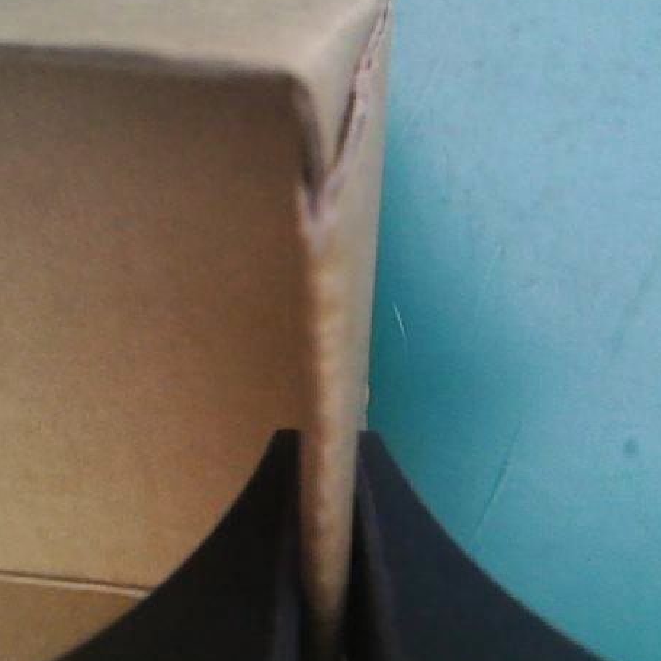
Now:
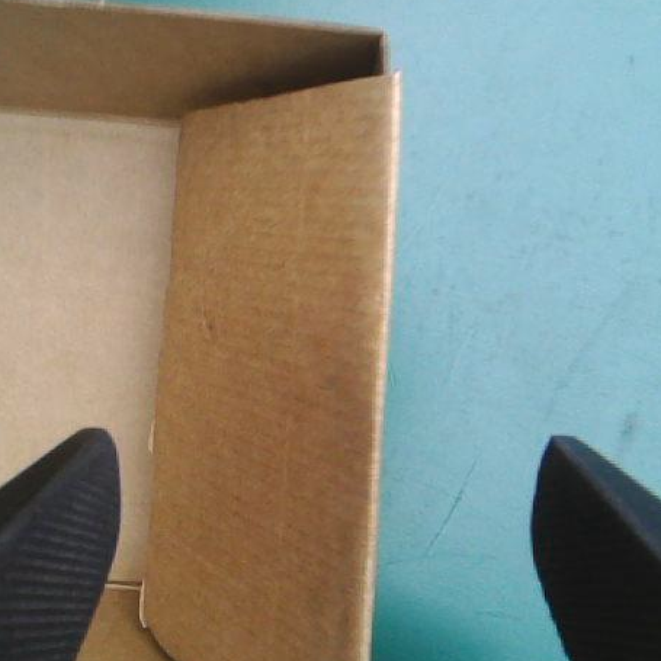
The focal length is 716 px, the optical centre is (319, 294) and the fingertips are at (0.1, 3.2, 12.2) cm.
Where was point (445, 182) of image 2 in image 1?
[444, 49]
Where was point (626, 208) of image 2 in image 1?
out of view
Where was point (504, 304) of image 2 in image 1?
[541, 206]
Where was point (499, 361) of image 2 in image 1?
[540, 284]
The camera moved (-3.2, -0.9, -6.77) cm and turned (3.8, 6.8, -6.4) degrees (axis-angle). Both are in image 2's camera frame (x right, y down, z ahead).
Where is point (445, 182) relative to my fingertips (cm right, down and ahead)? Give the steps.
In image 1: (444, 49)
Lens distortion: small
Corrected for the turn = (444, 49) rotated by (-3.8, -6.8, 6.4) degrees = (379, 114)
Shift in y = 114 - 182 = -68 px
Pixels from centre = 114 - 294 = -180 px
Depth = (focal length * move down - pixels from centre * move ahead) / shift = (716 * (-0.9) - (-180) * (-6.77)) / (-68) = (-644.4 - 1218.6) / (-68) = -1863 / (-68) = 27.4 cm
Right of the camera = (x - centre x) * depth / focal length = (445 - 319) * 27.4 / 716 = 4.8 cm
Down from the camera = (y - centre y) * depth / focal length = (182 - 294) * 27.4 / 716 = -4.3 cm
From the fingertips = (right, down, depth) - fingertips = (4.8, -4.3, 27.4) - (0.1, 3.2, 12.2) = (4.7, -7.5, 15.2) cm
Between the fingers? no
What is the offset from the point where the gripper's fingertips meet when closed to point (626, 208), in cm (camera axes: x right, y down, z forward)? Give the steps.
In image 1: out of view, so can't triangulate
Depth: about 28.0 cm
Right of the camera = (x - centre x) * depth / focal length = (626 - 319) * 28.0 / 716 = 12.0 cm
Down from the camera = (y - centre y) * depth / focal length = (208 - 294) * 28.0 / 716 = -3.4 cm
From the fingertips = (right, down, depth) - fingertips = (12.0, -3.4, 28.0) - (0.1, 3.2, 12.2) = (11.9, -6.6, 15.8) cm
Between the fingers? no
